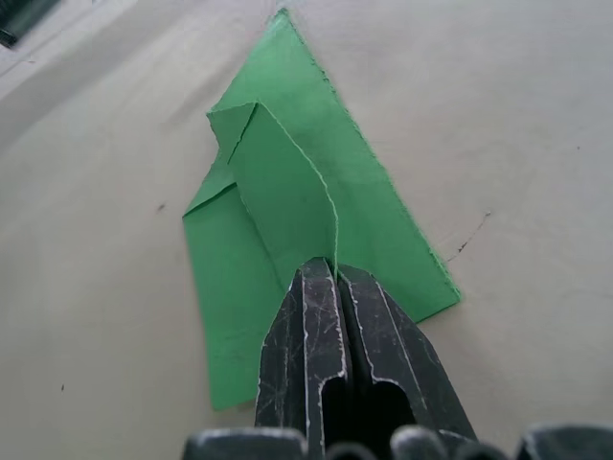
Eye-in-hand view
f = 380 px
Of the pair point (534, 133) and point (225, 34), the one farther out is point (225, 34).
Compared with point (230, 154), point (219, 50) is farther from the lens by 3.9 centimetres.
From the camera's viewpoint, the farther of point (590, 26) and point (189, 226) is point (189, 226).
